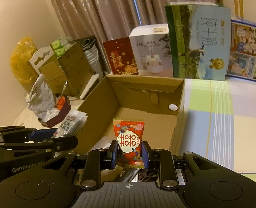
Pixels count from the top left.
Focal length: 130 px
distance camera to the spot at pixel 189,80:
0.465 m
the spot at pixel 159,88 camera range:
0.320 m
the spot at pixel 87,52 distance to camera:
1.305 m
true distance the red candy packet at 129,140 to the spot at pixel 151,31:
0.394 m
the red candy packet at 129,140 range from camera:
0.143 m
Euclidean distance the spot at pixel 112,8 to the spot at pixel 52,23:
0.861 m
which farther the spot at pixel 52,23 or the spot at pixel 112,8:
the spot at pixel 52,23
